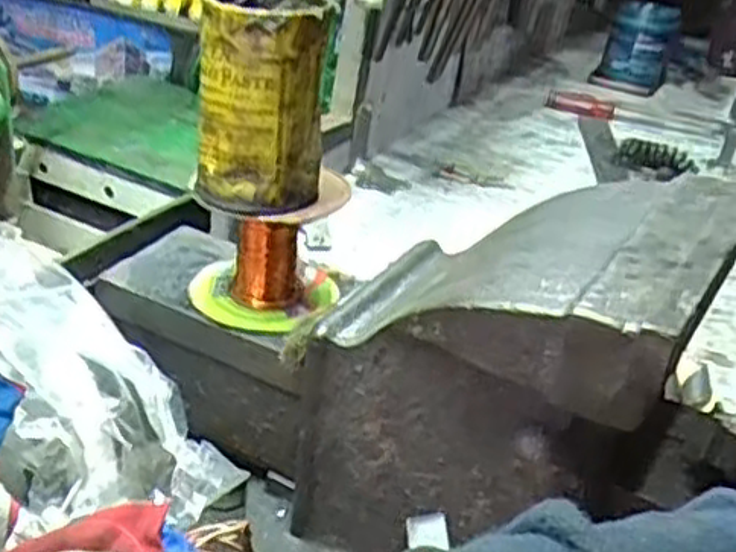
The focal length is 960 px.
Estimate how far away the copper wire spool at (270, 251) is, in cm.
61.5
